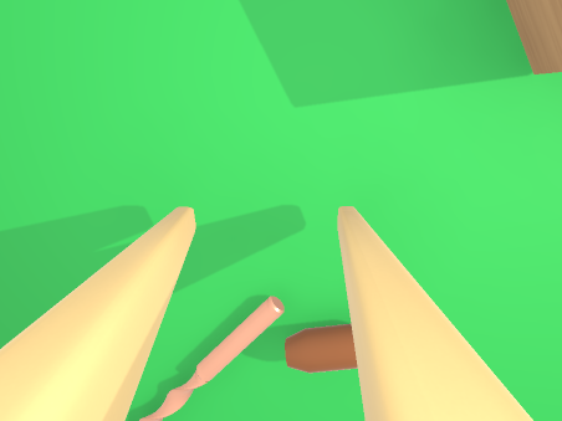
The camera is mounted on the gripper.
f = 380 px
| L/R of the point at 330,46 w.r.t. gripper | Right. |
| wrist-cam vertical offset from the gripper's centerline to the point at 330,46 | 4.7 cm up. |
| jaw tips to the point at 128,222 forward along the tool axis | 1.2 cm. |
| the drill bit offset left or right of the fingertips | 2.3 cm left. |
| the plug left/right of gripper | Right. |
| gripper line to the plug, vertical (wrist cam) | 4.2 cm down. |
